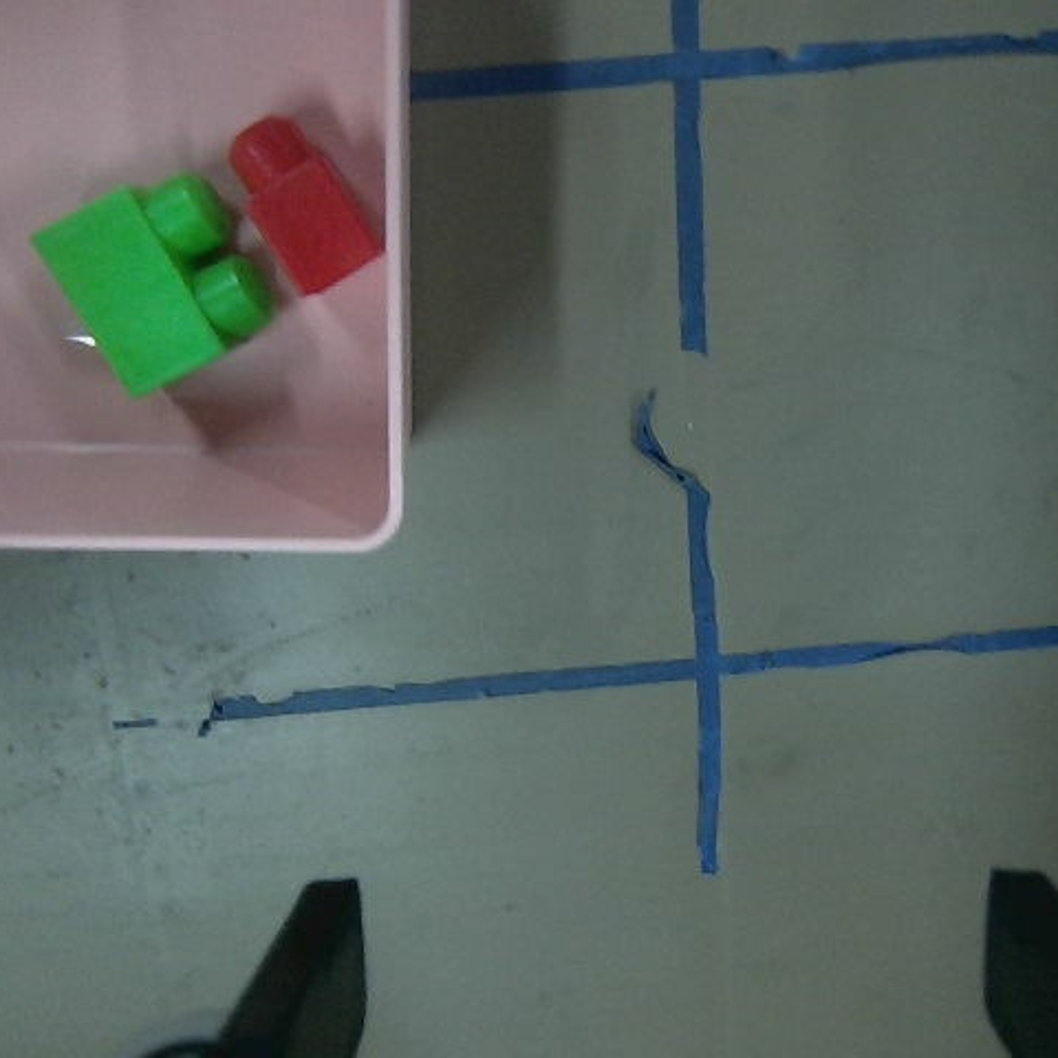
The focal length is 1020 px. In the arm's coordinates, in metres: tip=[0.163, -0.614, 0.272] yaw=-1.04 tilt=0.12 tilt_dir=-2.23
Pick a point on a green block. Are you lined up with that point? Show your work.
Green block: at (159, 314)
Going straight down, the gripper lands at: (594, 539)
Gap right in the image ≈ -0.150 m
Gap up in the image ≈ 0.093 m
Image right, in the arm's axes = (cos(yaw), sin(yaw)) = (cos(-1.04), sin(-1.04)) = (0.506, -0.862)
Image up, in the arm's axes = (-sin(yaw), cos(yaw)) = (0.862, 0.506)
Move = gap right × image right + gap up × image up = -0.150 × (0.506, -0.862) + 0.093 × (0.862, 0.506) = (0.004, 0.176) m
New position = tip + move = (0.163, -0.614) + (0.004, 0.176) = (0.167, -0.438) m
Length of the move = √(0.004² + 0.176²) = 0.176 m
Lined up (within 0.02 m)? 0.176 ≥ 0.02, so no
